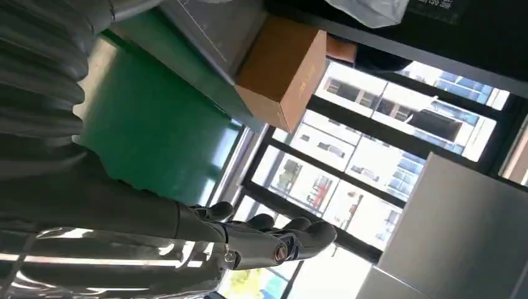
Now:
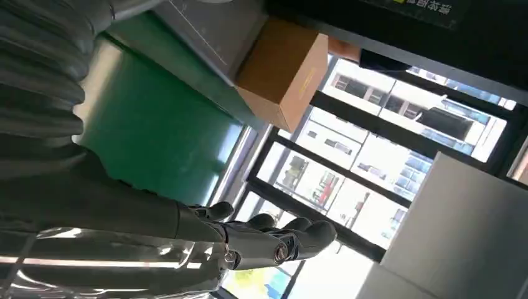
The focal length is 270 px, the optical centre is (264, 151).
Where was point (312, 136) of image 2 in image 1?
[305, 140]
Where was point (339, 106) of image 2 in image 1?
[332, 109]
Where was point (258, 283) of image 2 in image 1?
[253, 289]
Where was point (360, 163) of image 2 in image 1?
[353, 166]
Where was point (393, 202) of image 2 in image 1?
[387, 204]
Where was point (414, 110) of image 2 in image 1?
[405, 112]
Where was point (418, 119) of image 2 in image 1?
[408, 121]
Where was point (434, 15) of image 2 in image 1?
[435, 10]
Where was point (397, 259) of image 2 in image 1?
[393, 260]
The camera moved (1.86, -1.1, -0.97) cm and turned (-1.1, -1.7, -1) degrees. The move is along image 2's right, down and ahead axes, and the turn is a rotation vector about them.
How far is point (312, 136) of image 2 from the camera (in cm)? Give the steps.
In image 1: (305, 140)
Lens distortion: small
With the camera's turn undone = (305, 140) rotated by (1.1, 1.7, 1) degrees = (314, 136)
Parallax in x = 314 - 312 = 2 px, too small to triangulate
Depth ≈ 282.1 cm
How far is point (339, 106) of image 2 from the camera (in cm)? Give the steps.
In image 1: (332, 109)
Lens distortion: small
With the camera's turn undone = (332, 109) rotated by (1.1, 1.7, 1) degrees = (342, 105)
Parallax in x = 342 - 339 = 3 px, too small to triangulate
Depth ≈ 276.4 cm
